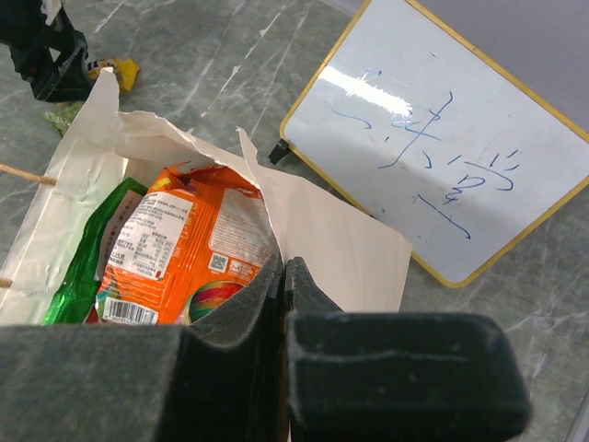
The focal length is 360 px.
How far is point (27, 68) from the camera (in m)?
0.422
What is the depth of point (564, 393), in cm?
42.5
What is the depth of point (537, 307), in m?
0.445
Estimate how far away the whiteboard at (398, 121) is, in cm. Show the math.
Physical size ≈ 29.4 cm
Edges: (324, 65), (536, 224)
Size in the image = √((536 - 324)² + (224 - 65)²) = 265 px
Depth = focal length · physical size / size in the image = 360 · 29.4 / 265 = 39.9 cm
